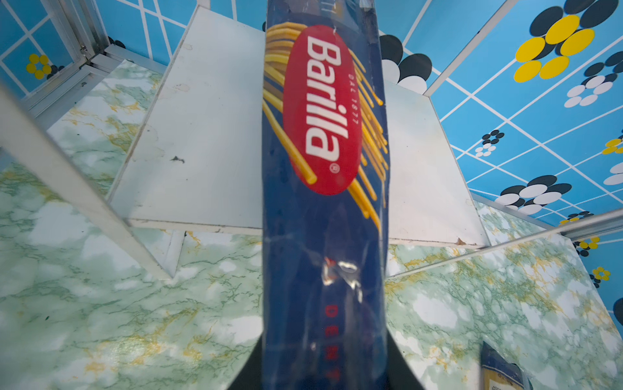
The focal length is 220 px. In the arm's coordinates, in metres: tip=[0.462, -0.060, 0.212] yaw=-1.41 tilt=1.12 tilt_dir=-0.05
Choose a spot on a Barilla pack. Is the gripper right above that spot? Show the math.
Barilla pack: pixel (316, 310)
Spot straight below the gripper: (252, 331)
Offset right in the picture ~ -0.020 m (as if seen from straight overhead; perspective puts the point's pixel right of the landing spot)
Offset up in the picture ~ -0.007 m (as if seen from straight overhead; perspective puts the point's pixel above the landing spot)
Picture right, in the arm's axes = (cos(yaw), sin(yaw)) = (cos(-1.41), sin(-1.41)) = (0.160, -0.987)
Picture up, in the arm's axes = (-sin(yaw), cos(yaw)) = (0.987, 0.160)
Move = offset right * picture right + offset up * picture up = -0.020 * (0.160, -0.987) + (-0.007) * (0.987, 0.160) = (-0.010, 0.019) m
Goal = tip + move = (0.462, -0.060) + (-0.010, 0.019) = (0.452, -0.041) m
Length of the move = sqrt((-0.010)**2 + 0.019**2) = 0.021 m
Lined up (within 0.02 m)? 0.021 >= 0.02, so no
